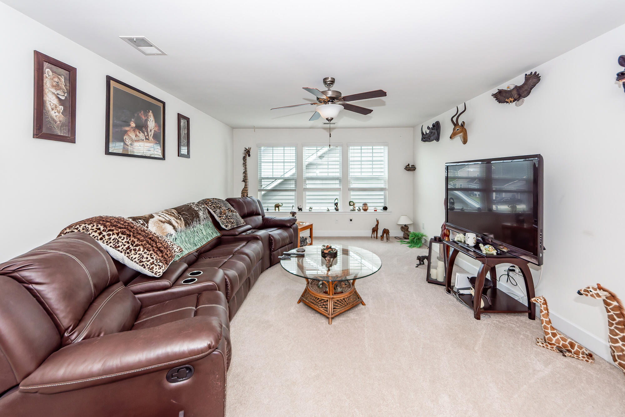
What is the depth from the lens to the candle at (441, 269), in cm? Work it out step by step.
Opposite edges: (441, 260), (440, 282)
Actual span across the line of sight ~ 29.4 cm
Span in the image = sqrt((441 - 440)**2 + (282 - 260)**2) = 22 px
Focal length ~ 210 px
Depth = focal length * actual span / span in the image = 210 * 29.4 / 22 = 280.6 cm
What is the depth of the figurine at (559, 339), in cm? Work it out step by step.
Opposite edges: (536, 296), (592, 363)
Actual span across the line of sight ~ 69.4 cm
Span in the image = sqrt((592 - 536)**2 + (363 - 296)**2) = 87 px
Depth = focal length * actual span / span in the image = 210 * 69.4 / 87 = 167.5 cm
